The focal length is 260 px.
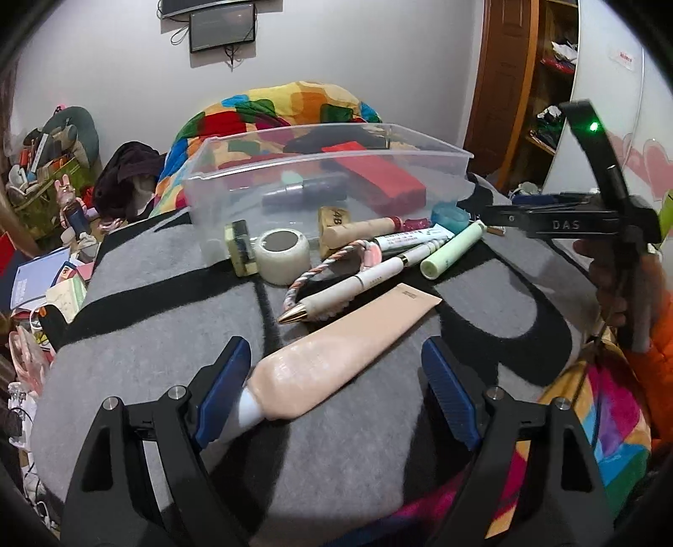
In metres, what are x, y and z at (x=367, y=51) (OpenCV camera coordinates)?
(0.214, -1.563, 1.327)

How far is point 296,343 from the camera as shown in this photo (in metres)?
0.12

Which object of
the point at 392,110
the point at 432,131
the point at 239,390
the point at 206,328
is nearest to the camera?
the point at 239,390

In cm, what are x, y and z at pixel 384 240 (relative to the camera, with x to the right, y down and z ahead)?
(3.6, -2.4, 19.3)

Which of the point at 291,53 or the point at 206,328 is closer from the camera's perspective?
the point at 206,328

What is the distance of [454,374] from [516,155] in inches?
63.06

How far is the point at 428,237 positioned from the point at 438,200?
0.198ft

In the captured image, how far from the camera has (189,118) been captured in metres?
1.24

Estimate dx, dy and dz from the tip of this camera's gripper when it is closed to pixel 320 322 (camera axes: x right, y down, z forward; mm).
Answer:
(-10, -5, 19)

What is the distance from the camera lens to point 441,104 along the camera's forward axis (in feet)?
5.98

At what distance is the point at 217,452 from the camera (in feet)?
0.28

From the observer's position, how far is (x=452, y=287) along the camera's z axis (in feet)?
0.56

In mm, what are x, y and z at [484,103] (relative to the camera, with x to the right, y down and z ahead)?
(1300, -1489, 1648)

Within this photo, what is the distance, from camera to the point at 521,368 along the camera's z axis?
0.385ft

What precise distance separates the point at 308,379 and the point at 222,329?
0.222ft

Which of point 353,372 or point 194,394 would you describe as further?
point 353,372

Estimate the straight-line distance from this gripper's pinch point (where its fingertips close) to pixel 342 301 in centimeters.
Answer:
2.6

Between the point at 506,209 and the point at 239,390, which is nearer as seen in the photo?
the point at 239,390

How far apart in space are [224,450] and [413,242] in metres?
0.19

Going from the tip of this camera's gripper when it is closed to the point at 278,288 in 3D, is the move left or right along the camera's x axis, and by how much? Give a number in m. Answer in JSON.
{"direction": "left", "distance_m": 0.040}

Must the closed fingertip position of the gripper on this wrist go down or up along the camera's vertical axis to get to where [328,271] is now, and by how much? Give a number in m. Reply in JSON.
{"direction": "up", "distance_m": 0.035}

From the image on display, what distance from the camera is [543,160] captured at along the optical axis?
3.691ft

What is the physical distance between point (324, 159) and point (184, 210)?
0.19 meters

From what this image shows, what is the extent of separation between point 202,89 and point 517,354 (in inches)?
72.10

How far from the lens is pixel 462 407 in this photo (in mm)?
68

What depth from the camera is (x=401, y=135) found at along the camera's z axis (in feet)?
1.02

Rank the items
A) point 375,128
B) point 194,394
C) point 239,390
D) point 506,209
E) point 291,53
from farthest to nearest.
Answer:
1. point 291,53
2. point 375,128
3. point 506,209
4. point 239,390
5. point 194,394
